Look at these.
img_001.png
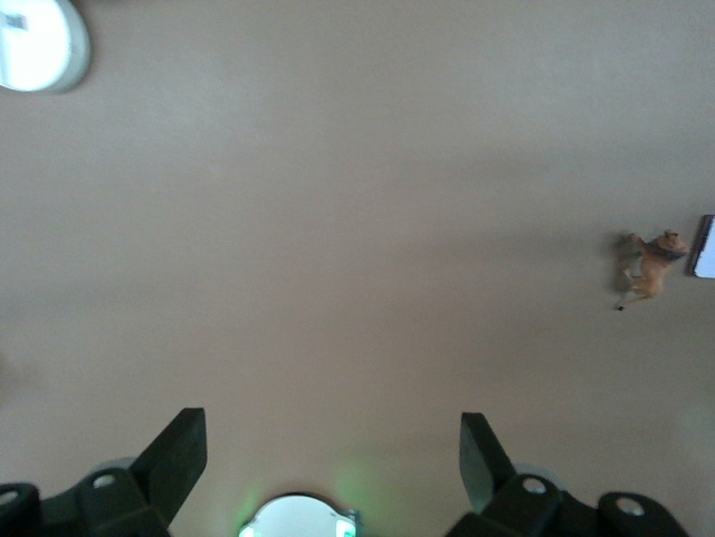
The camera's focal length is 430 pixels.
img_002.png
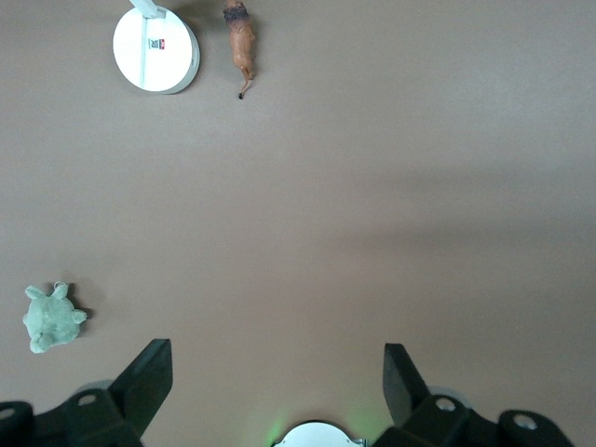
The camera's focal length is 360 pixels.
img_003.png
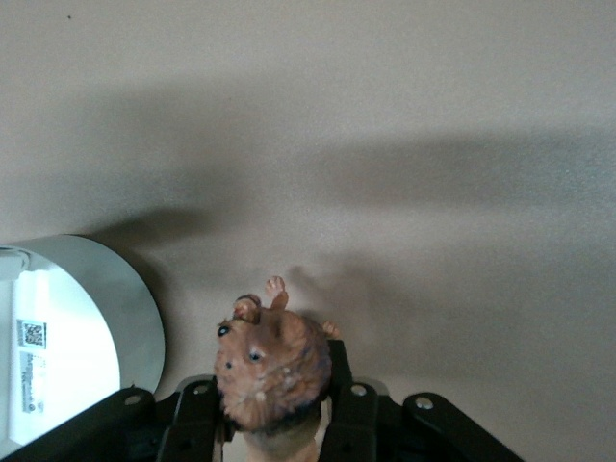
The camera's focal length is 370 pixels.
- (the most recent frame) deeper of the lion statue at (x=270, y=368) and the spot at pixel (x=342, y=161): the spot at pixel (x=342, y=161)
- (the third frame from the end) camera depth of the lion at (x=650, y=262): 549mm
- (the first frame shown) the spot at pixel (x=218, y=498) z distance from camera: 695mm
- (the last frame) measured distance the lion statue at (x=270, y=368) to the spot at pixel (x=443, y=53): 145mm
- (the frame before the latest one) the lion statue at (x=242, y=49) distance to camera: 502mm
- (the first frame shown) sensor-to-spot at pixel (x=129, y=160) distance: 528mm
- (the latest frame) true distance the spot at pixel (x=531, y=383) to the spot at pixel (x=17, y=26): 312mm
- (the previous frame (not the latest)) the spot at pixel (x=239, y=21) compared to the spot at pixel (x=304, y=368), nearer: the spot at pixel (x=239, y=21)
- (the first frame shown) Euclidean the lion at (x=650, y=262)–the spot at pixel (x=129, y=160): 667mm
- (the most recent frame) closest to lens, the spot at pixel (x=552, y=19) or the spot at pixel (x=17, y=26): the spot at pixel (x=552, y=19)
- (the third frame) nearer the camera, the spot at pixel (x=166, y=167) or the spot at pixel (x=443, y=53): the spot at pixel (x=443, y=53)
